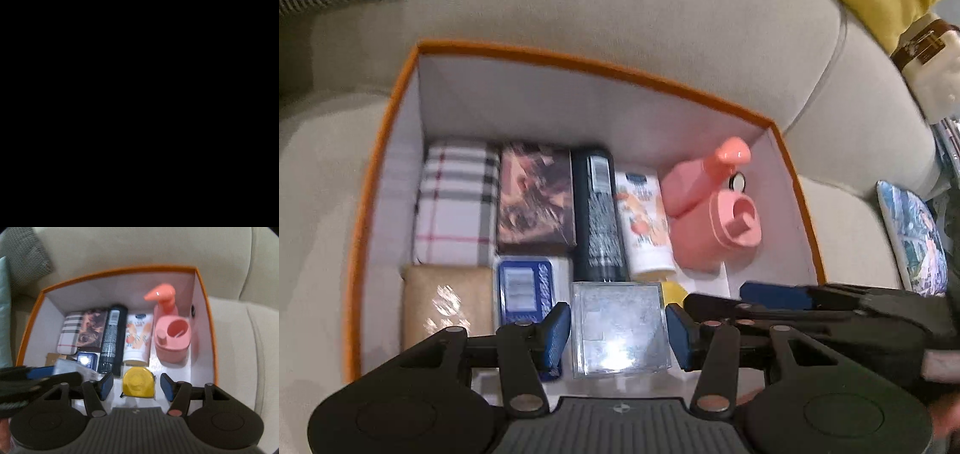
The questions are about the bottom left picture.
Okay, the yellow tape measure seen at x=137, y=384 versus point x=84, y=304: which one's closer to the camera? yellow tape measure seen at x=137, y=384
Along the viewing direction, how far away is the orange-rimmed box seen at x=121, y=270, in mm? 177
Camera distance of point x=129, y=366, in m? 0.228
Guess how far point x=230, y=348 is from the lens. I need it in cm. 21.2
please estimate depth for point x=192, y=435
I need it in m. 0.041
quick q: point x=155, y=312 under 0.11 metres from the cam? Nope.
